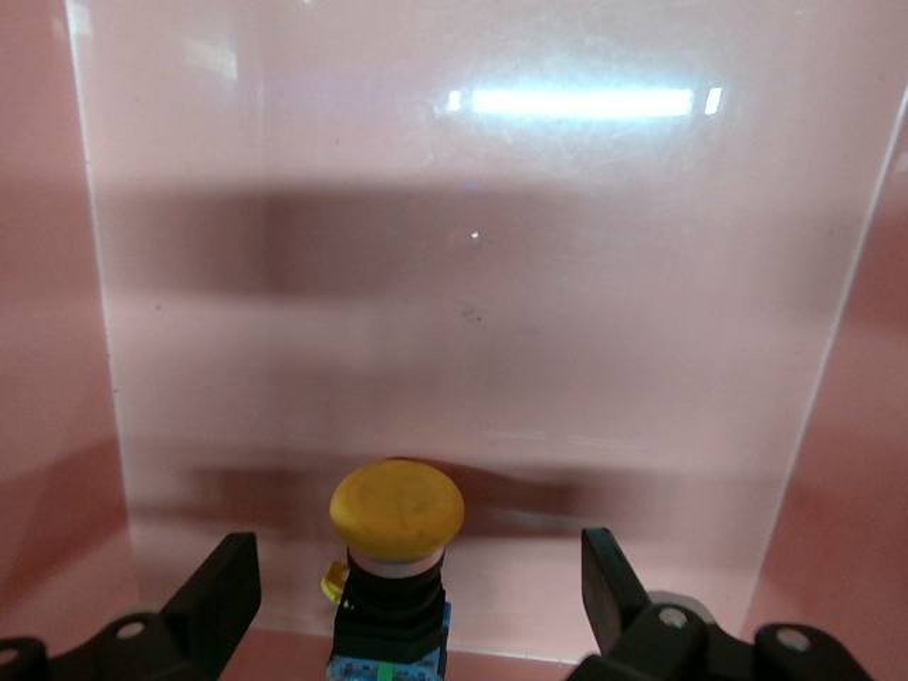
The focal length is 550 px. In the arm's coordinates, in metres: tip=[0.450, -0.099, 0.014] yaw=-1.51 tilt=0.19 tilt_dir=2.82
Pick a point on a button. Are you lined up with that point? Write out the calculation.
Button: at (395, 562)
Where the gripper would land: (420, 542)
Offset right in the picture ≈ -0.006 m
Offset up in the picture ≈ 0.001 m
Picture right, in the arm's axes = (cos(yaw), sin(yaw)) = (cos(-1.51), sin(-1.51)) = (0.061, -0.998)
Picture up, in the arm's axes = (-sin(yaw), cos(yaw)) = (0.998, 0.061)
Move = offset right × picture right + offset up × picture up = -0.006 × (0.061, -0.998) + 0.001 × (0.998, 0.061) = (0.001, 0.006) m
Goal = tip + move = (0.450, -0.099) + (0.001, 0.006) = (0.451, -0.093) m
Length of the move = √(0.001² + 0.006²) = 0.006 m
Lined up (within 0.02 m)? 0.006 < 0.02, so yes
